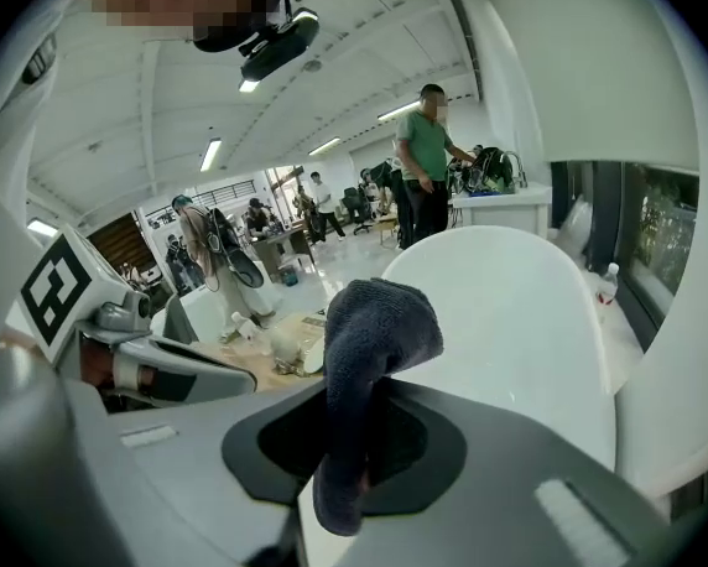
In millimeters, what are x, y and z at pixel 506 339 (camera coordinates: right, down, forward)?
(611, 224, 612)

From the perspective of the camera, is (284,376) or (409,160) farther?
(409,160)

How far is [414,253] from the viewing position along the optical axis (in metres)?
0.82

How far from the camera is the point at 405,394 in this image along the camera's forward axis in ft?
0.24

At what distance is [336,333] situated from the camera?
94mm

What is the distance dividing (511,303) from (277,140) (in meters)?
5.15

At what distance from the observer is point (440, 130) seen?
1.27 m

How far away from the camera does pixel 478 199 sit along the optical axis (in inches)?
32.63

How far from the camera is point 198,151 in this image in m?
2.56

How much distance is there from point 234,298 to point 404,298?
7.342 ft

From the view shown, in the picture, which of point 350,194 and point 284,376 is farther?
point 350,194

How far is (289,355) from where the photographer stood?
640 millimetres

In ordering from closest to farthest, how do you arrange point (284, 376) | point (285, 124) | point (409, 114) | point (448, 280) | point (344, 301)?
point (344, 301)
point (284, 376)
point (448, 280)
point (409, 114)
point (285, 124)

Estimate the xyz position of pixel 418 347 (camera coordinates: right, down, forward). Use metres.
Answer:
(0.033, 0.032, 0.089)

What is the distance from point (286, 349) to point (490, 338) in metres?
0.83

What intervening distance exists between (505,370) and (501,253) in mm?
481

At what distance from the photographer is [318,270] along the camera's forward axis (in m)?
3.12
